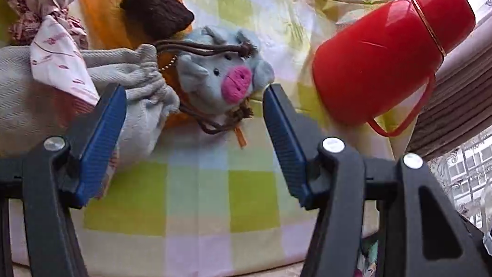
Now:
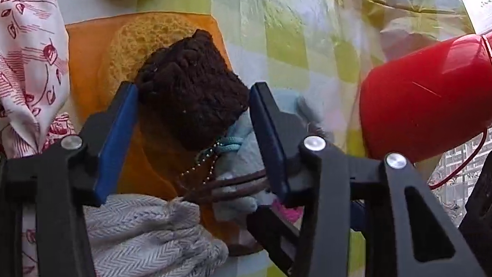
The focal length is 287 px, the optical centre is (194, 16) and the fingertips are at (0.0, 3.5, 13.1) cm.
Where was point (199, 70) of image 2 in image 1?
out of view
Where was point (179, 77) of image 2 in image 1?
out of view
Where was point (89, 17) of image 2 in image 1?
out of view
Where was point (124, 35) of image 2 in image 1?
out of view
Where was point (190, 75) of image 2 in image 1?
out of view
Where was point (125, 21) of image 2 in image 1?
out of view
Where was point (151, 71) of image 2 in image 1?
out of view
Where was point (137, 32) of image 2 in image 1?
out of view
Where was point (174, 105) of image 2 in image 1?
[144, 4]
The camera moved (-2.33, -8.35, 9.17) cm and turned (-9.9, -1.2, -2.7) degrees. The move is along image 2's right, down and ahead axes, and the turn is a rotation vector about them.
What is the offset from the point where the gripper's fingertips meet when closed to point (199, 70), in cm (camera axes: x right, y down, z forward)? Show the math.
Same point in image 1: out of view, so can't triangulate
Depth ≈ 12.6 cm
Right of the camera = (x - centre x) × depth / focal length = (199 - 194) × 12.6 / 287 = 0.2 cm
Down from the camera = (y - centre y) × depth / focal length = (70 - 16) × 12.6 / 287 = 2.4 cm
Offset = (right, down, depth) - fingertips = (0.2, 2.4, 12.6) - (0.0, 3.5, 13.1) = (0.2, -1.1, -0.5) cm
If I closed now, would that point be between the fingertips? maybe
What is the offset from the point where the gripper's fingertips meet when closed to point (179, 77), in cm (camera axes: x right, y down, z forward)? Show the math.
Same point in image 1: out of view, so can't triangulate
Depth ≈ 11.6 cm
Right of the camera = (x - centre x) × depth / focal length = (179 - 194) × 11.6 / 287 = -0.6 cm
Down from the camera = (y - centre y) × depth / focal length = (77 - 16) × 11.6 / 287 = 2.5 cm
Offset = (right, down, depth) - fingertips = (-0.6, 2.5, 11.6) - (0.0, 3.5, 13.1) = (-0.6, -1.0, -1.5) cm
If I closed now, would that point be between the fingertips? maybe
